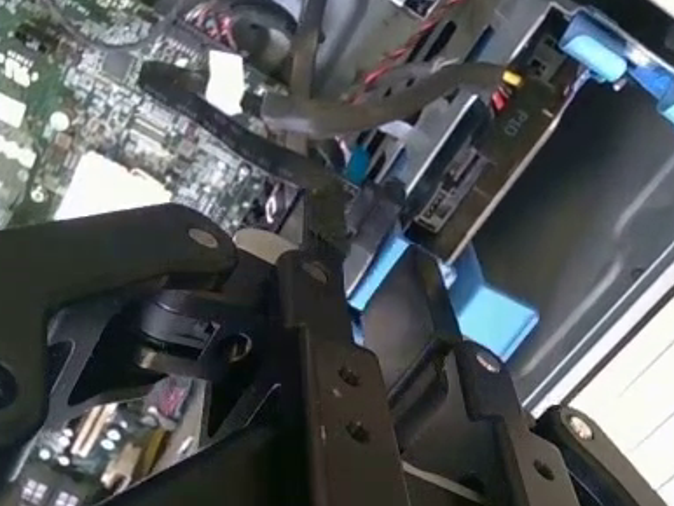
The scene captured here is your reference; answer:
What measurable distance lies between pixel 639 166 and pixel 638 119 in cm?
2.3

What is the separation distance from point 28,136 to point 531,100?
0.787 feet

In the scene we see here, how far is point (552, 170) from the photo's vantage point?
280 millimetres

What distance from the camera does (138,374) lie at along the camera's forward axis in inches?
3.99

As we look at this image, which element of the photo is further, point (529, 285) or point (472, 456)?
point (529, 285)

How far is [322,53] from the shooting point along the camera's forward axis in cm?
31.5

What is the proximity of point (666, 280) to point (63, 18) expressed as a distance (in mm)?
257

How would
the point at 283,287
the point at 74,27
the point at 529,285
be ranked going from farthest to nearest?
the point at 74,27
the point at 529,285
the point at 283,287

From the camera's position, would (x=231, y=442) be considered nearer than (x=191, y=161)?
Yes

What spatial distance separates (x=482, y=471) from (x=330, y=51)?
0.828 ft

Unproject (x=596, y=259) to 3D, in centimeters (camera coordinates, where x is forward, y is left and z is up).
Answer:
(22.4, -8.4, -0.2)

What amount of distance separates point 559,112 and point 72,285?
142 mm

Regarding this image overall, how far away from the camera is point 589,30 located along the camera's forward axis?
168 mm

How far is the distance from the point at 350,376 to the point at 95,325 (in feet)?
0.113

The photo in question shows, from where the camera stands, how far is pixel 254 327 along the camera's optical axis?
108mm

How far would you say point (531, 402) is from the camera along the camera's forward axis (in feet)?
0.703

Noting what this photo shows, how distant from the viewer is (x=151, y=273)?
9.7 cm

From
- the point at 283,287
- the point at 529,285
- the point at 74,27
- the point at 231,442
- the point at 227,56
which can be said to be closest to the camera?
the point at 231,442

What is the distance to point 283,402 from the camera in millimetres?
89

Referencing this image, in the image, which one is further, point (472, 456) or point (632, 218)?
point (632, 218)

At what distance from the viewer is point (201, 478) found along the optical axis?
2.92 inches

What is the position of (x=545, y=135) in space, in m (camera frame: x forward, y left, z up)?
(0.187, -0.056, 0.032)

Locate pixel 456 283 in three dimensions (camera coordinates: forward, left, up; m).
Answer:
(0.216, -0.037, -0.010)
